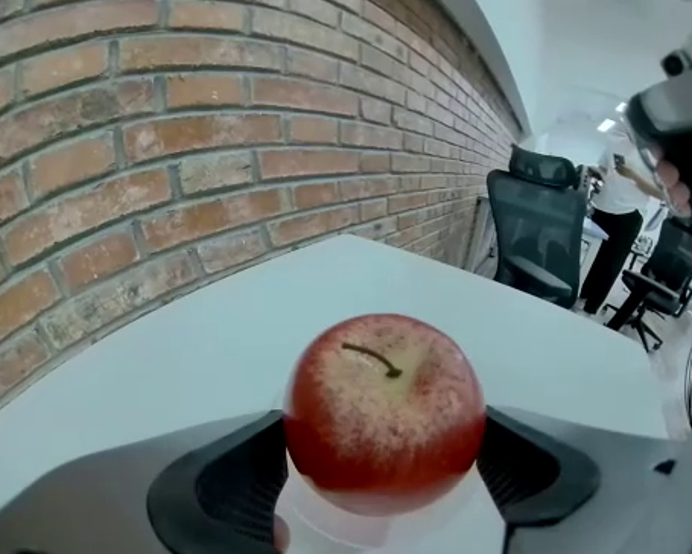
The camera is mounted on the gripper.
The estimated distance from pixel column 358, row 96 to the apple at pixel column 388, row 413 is 0.554 metres.
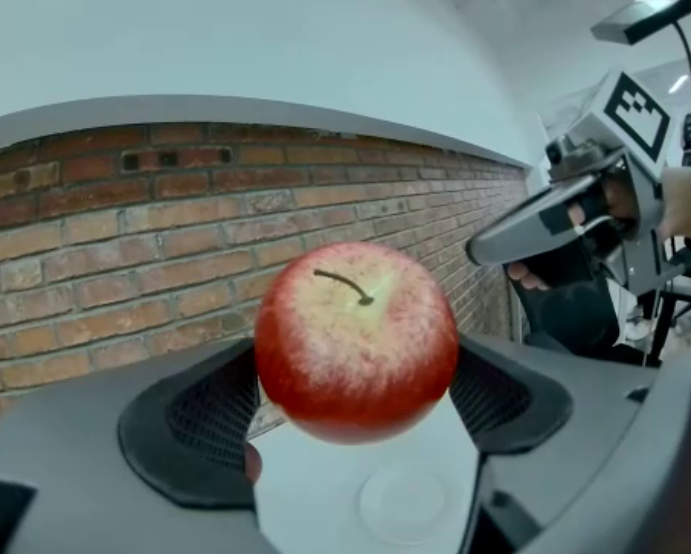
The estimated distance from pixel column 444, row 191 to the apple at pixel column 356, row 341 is 1.032 metres.
